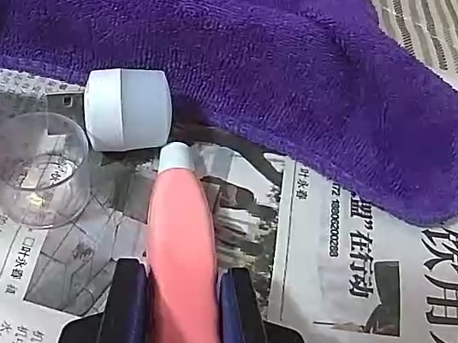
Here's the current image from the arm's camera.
Based on the photo, is the small white cap at (126, 101) too wide to grip with fingers that open to 0.92cm? Format: JSON
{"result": true}
which way must the small white cap at (126, 101) travel sideways to end up centred in the photo? Format: JSON
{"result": "right"}
